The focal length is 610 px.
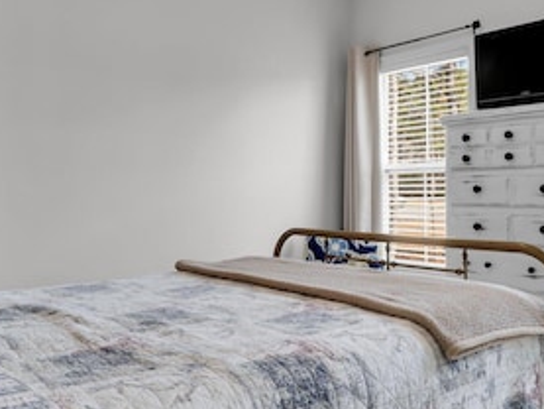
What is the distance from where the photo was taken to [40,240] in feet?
11.2

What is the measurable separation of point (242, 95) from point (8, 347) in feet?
9.48

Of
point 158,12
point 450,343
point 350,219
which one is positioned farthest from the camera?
point 350,219

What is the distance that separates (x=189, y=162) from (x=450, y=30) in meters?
1.93

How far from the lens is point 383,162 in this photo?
453 centimetres

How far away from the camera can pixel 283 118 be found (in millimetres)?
4369

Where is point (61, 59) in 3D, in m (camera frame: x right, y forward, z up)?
(-1.13, 3.47, 0.79)

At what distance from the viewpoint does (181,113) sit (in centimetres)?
390

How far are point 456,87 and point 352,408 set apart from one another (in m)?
3.15

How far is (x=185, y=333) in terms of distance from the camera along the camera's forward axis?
1.58 meters

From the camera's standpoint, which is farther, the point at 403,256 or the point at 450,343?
the point at 403,256

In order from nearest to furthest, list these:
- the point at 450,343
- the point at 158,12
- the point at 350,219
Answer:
1. the point at 450,343
2. the point at 158,12
3. the point at 350,219

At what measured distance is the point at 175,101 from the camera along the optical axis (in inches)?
152

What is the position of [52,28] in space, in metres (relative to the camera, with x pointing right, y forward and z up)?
(-1.17, 3.43, 0.96)

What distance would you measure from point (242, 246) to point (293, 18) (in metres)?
1.68

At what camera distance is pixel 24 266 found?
3.38m

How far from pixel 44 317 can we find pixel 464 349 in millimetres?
1148

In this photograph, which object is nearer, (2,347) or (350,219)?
(2,347)

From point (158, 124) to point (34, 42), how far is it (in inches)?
31.6

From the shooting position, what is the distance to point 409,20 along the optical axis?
427cm

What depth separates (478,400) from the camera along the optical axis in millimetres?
1563

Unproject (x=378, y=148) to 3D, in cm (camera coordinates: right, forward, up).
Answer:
(81, 452, 42)

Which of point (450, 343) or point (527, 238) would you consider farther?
point (527, 238)
